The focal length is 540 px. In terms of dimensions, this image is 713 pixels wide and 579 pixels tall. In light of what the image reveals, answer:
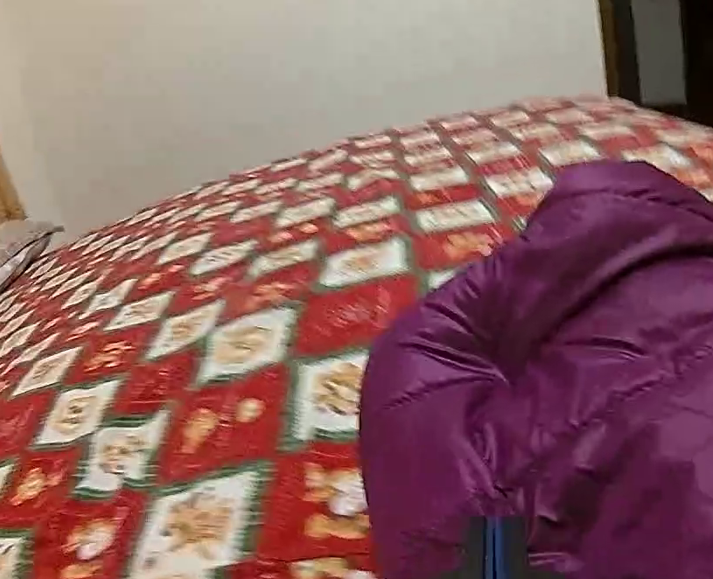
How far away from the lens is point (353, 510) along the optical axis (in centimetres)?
24.1

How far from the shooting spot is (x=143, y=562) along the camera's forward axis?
250 mm

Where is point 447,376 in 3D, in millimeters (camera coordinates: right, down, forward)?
(31, 30, 180)

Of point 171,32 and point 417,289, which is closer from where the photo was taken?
point 417,289

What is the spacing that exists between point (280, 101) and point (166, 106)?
42.6 centimetres

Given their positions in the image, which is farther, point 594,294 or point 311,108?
point 311,108

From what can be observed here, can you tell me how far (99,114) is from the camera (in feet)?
5.93

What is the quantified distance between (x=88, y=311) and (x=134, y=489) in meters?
0.44

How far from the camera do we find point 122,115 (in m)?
1.82

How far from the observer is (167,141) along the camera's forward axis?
1.88 meters

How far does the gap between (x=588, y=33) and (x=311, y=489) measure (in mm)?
2216

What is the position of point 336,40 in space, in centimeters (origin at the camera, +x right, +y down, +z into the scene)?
(-11.7, -91.2, 183.1)

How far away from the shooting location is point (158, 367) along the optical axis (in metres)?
0.45

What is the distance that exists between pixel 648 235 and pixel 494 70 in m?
1.98

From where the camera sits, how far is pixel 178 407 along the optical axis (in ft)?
1.24

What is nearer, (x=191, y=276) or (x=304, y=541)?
(x=304, y=541)

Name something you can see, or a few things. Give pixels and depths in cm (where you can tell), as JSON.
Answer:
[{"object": "bed", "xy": [132, 401], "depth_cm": 41.2}, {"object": "purple puffer jacket", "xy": [674, 401]}]

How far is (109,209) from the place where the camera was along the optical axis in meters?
1.94
